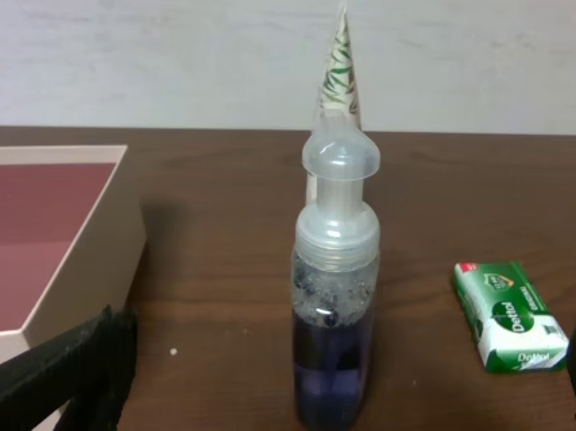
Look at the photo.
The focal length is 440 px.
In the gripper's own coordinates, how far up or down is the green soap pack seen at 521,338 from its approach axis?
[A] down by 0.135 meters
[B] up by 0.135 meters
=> [A] down by 0.135 meters
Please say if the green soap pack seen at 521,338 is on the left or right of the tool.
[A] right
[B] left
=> [A] right
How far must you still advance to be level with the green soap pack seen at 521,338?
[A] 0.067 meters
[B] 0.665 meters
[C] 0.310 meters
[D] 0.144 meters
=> [D] 0.144 meters
